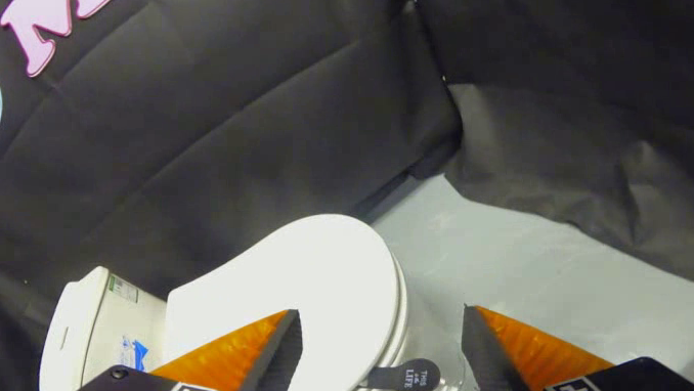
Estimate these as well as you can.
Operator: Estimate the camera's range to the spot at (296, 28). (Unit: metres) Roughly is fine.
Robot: about 0.65 m
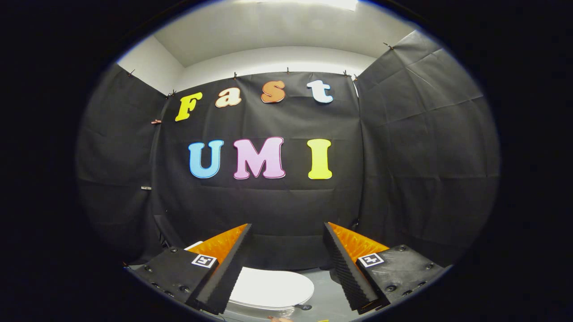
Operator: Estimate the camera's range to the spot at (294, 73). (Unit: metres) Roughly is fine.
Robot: about 1.10 m
